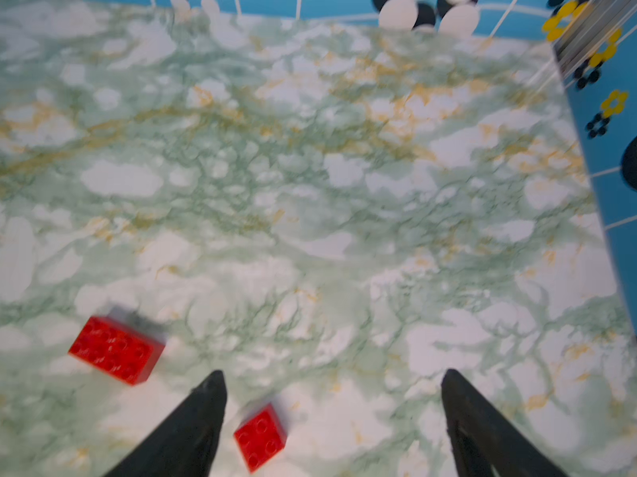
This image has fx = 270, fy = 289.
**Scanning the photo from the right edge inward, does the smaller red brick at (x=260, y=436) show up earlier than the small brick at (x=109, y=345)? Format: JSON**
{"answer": "yes"}

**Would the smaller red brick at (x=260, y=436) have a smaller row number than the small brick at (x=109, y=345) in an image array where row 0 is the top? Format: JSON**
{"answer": "no"}

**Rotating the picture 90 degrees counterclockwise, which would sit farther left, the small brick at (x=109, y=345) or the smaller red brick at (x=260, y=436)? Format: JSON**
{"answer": "the small brick"}

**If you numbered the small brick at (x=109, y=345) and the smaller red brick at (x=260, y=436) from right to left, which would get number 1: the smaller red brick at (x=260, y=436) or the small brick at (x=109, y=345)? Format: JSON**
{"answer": "the smaller red brick"}

